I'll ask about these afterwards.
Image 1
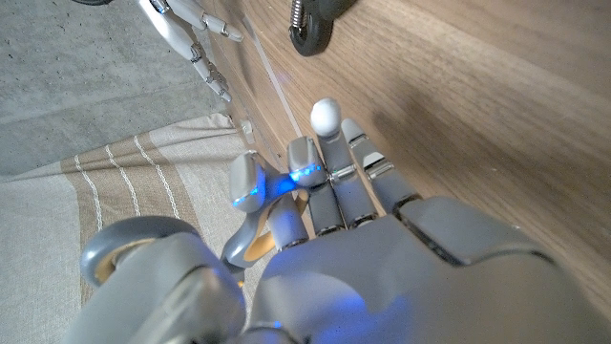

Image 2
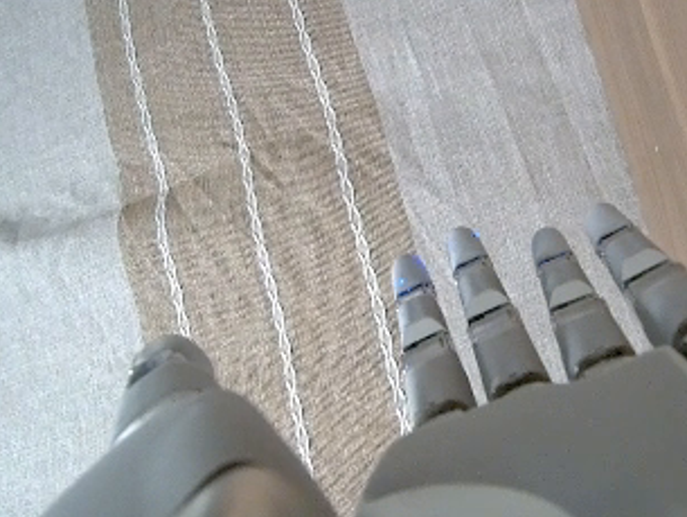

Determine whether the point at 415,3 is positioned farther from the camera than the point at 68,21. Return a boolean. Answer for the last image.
False
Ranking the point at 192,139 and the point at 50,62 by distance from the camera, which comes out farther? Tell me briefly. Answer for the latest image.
The point at 50,62 is further away.
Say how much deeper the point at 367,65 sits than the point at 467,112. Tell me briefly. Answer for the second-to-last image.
The point at 367,65 sits 0.056 meters further back.
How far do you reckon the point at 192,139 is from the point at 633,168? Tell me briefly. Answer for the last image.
Approximately 0.500 meters.
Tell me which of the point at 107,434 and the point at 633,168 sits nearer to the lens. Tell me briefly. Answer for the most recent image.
The point at 633,168 sits closer.
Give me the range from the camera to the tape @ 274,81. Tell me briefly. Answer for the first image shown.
I'd estimate 0.382 meters.
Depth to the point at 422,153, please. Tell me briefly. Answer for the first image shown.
Maybe 0.163 meters.
